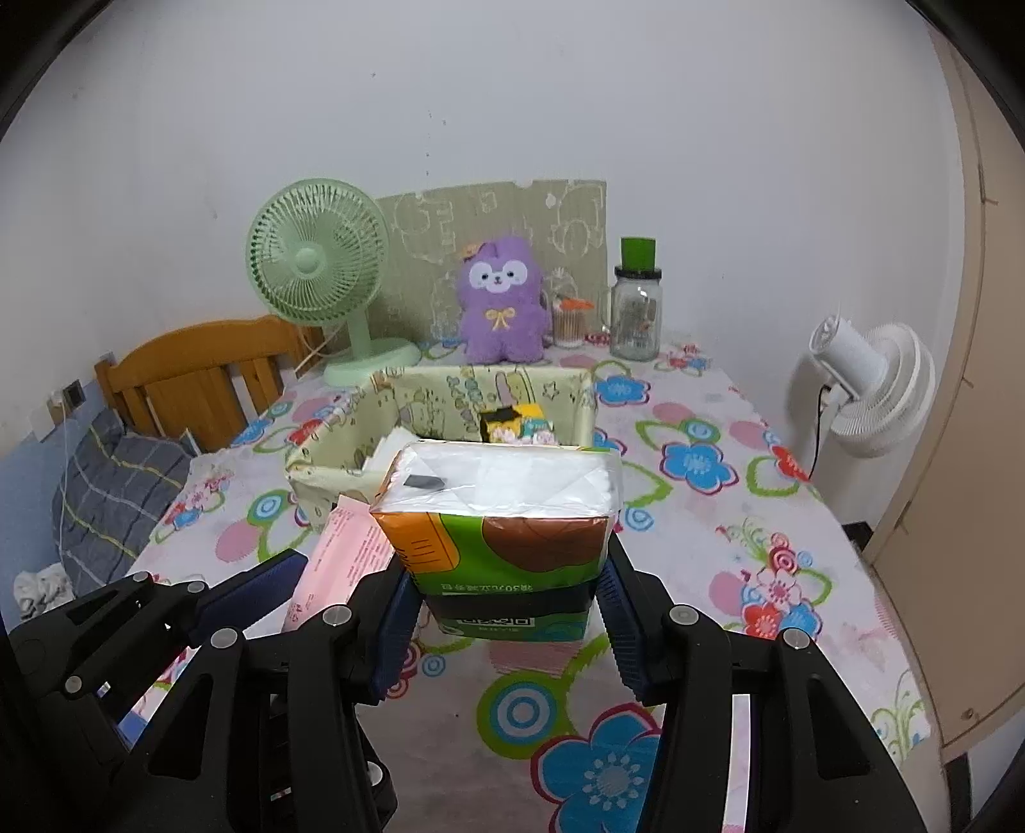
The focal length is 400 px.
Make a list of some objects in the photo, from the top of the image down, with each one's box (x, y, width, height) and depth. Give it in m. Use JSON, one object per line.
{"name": "green electric fan", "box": [247, 179, 174, 208], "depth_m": 0.423}
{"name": "purple plush toy", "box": [457, 236, 93, 128], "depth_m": 0.563}
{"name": "glass jar", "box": [610, 266, 52, 95], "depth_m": 0.528}
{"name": "cotton swab container", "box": [552, 297, 42, 51], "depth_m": 0.607}
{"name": "fabric storage basket", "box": [286, 365, 310, 164], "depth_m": 0.349}
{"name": "pink packet", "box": [282, 495, 111, 136], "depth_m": 0.137}

